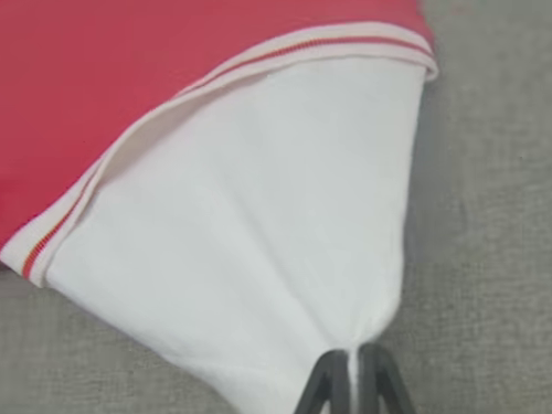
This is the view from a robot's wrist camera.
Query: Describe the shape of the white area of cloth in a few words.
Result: Roughly triangular, like a fan
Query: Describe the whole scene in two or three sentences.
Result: A piece of red fabric with a white underside and a stitched white hem lies on a grey, woven-looking surface. Part of it is folded so that the white side shows, and the dark gripper fingers at the bottom edge are at the white cloth.
Query: How far away does point (127,124) sit from the point where this was shot (cm)? Reply in plain English.
Result: Its depth is about 20.4 cm.
Query: Measure the straight-line distance from point (161,180) to the white panel located at (256,240). Give it in cm. Reply in plain English.
Result: Close to 4.4 cm.
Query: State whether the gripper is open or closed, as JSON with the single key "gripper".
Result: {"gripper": "closed"}
Query: Give me the range from the camera to the white panel located at (256,240). Give it in cm. Reply in plain English.
Result: Looks like 14.6 cm.
